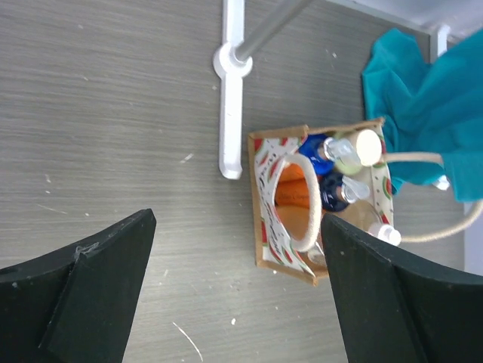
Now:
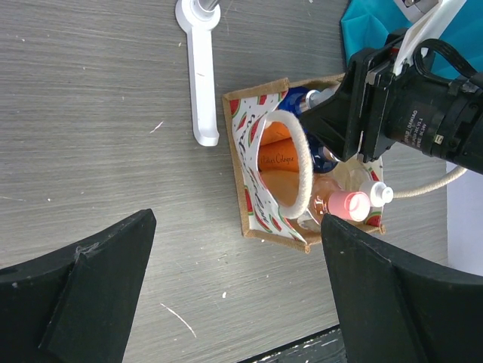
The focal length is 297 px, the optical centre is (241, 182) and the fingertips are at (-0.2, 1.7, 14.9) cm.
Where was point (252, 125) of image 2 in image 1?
[272, 163]
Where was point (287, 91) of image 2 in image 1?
[306, 137]
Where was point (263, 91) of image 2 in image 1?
[285, 133]
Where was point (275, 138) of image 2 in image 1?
[293, 176]
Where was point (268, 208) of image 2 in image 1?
[281, 240]
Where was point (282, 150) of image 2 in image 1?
[299, 188]
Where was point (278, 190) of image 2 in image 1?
[291, 224]
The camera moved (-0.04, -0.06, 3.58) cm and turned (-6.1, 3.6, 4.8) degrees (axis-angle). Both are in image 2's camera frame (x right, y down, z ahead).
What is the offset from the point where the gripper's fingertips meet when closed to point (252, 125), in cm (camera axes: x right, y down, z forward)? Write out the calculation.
Same point in image 1: (272, 163)
Lens distortion: small
With the camera's turn undone = (272, 163) rotated by (6.1, -3.6, -4.8) degrees = (250, 129)
Parallax in y = 129 - 125 = 4 px, too small to triangulate
Estimated depth: about 35.8 cm
Right of the camera = (x - centre x) * depth / focal length = (252 - 241) * 35.8 / 297 = 1.3 cm
Down from the camera = (y - centre y) * depth / focal length = (125 - 182) * 35.8 / 297 = -6.9 cm
Offset = (right, down, depth) - fingertips = (1.3, -6.9, 35.8) - (-0.2, 1.7, 14.9) = (1.5, -8.6, 20.9) cm
Between the fingers? no
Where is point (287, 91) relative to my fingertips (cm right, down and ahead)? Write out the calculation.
Same point in image 1: (306, 137)
Lens distortion: small
With the camera's turn undone = (306, 137) rotated by (6.1, -3.6, -4.8) degrees = (283, 100)
Parallax in y = 100 - 91 = 9 px, too small to triangulate
Estimated depth: about 31.4 cm
Right of the camera = (x - centre x) * depth / focal length = (287 - 241) * 31.4 / 297 = 4.9 cm
Down from the camera = (y - centre y) * depth / focal length = (91 - 182) * 31.4 / 297 = -9.6 cm
Offset = (right, down, depth) - fingertips = (4.9, -9.6, 31.4) - (-0.2, 1.7, 14.9) = (5.1, -11.3, 16.5) cm
Between the fingers? no
